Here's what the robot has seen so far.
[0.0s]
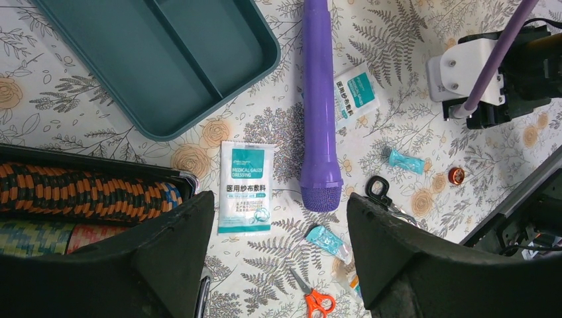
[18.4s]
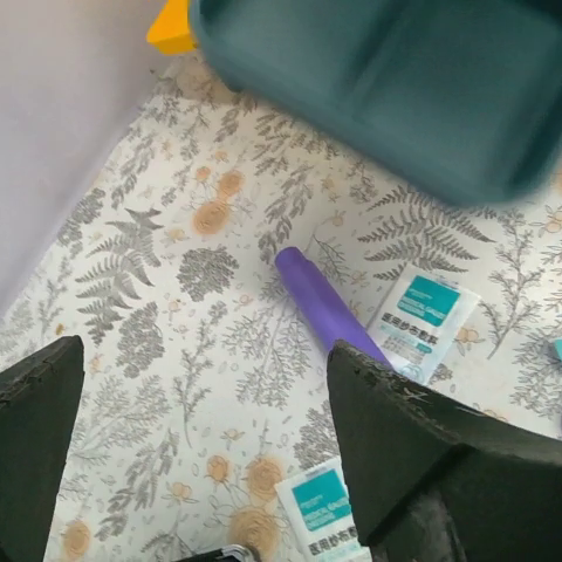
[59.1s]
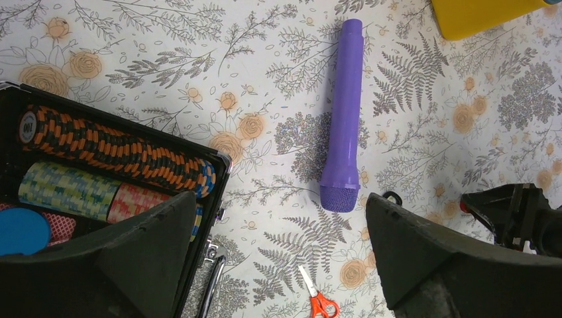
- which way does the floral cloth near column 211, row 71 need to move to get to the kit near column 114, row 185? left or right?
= left
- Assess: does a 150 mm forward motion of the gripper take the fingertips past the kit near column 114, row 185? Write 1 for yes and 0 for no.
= 1
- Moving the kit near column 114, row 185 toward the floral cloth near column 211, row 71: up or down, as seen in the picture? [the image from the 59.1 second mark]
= up
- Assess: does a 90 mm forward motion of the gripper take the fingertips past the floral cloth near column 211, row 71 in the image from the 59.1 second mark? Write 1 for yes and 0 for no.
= 0
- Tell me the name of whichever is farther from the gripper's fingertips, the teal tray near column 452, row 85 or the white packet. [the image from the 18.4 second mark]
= white packet
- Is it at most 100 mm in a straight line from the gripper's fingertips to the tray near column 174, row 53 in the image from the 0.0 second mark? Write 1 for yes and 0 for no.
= 0
